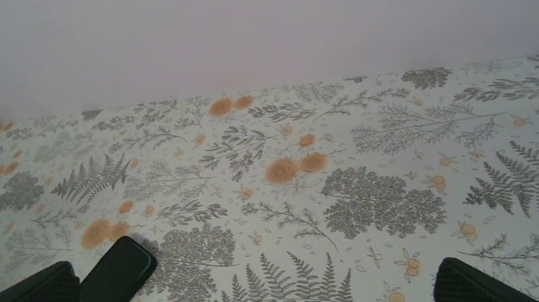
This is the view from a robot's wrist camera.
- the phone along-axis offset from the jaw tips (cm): 25.4
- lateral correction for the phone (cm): 17.0 to the left
